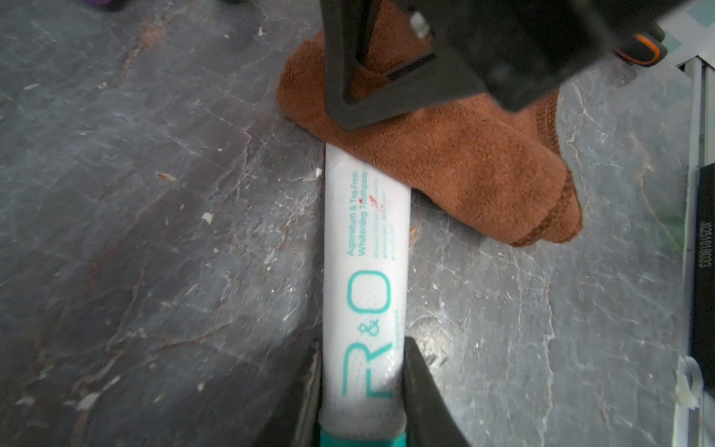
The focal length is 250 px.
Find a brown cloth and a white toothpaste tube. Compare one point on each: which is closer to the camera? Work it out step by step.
Brown cloth: pixel (480, 155), depth ≈ 10.7 cm
White toothpaste tube: pixel (363, 418), depth ≈ 7.6 cm
Compare the depths: 7.6 < 10.7
Closer: white toothpaste tube
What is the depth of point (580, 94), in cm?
21.4
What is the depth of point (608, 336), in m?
0.134
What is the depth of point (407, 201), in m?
0.114
